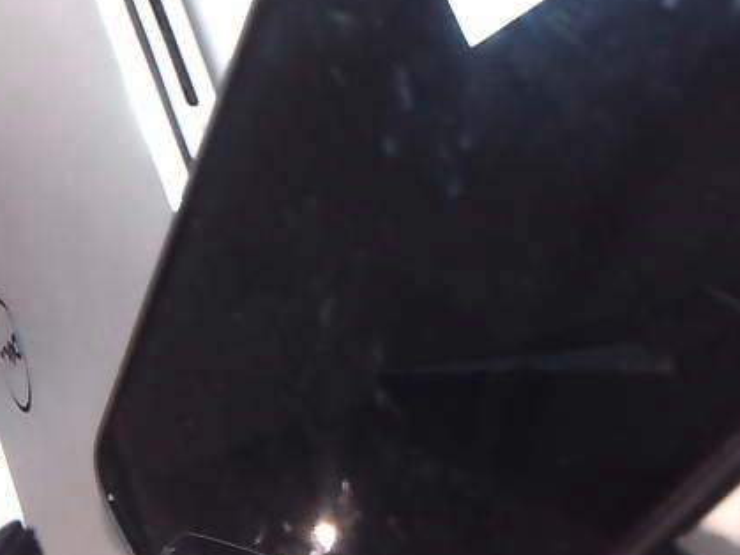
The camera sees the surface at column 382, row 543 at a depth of 10.6 centimetres.
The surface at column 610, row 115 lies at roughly 7.3 centimetres from the camera.
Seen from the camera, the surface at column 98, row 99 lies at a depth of 16.2 centimetres.
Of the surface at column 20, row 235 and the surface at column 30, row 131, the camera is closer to the surface at column 30, row 131.
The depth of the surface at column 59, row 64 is 17.5 centimetres.
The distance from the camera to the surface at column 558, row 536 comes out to 8.6 centimetres.
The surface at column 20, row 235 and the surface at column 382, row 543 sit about 16.8 centimetres from each other.
